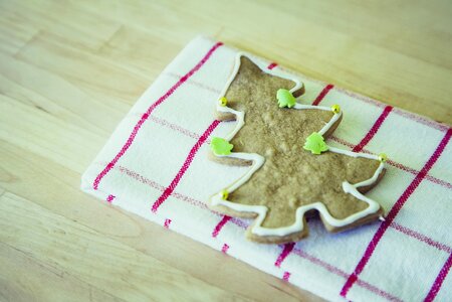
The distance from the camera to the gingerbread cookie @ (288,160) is 14.7 in.
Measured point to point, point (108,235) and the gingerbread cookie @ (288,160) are 3.8 in apart.
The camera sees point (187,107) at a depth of 16.0 in.
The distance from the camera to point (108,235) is 15.2 in.
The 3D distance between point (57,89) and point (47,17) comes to 2.5 in.
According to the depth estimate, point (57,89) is 17.7 in from the camera.
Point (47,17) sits 19.3 in from the camera.
